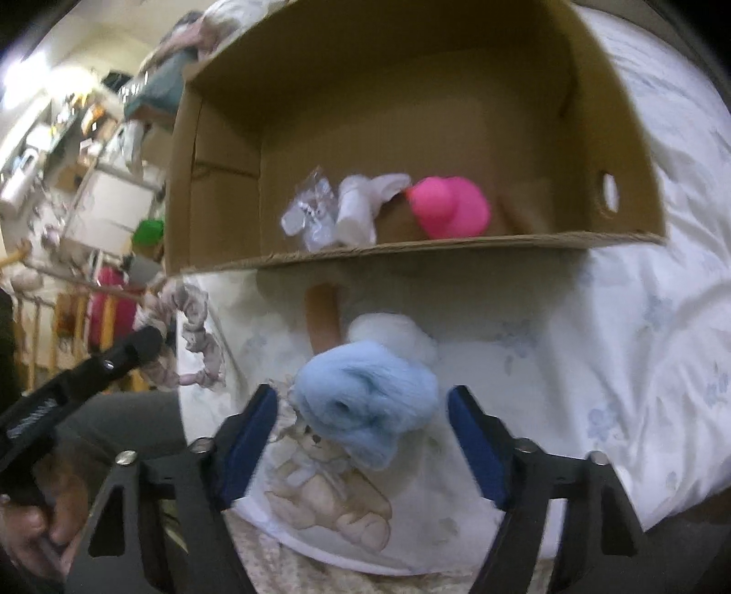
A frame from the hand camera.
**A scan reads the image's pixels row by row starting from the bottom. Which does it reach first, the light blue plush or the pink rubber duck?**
the light blue plush

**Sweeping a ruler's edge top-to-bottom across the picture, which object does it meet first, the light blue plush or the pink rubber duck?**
the pink rubber duck

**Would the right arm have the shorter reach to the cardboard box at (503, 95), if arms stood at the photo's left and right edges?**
yes

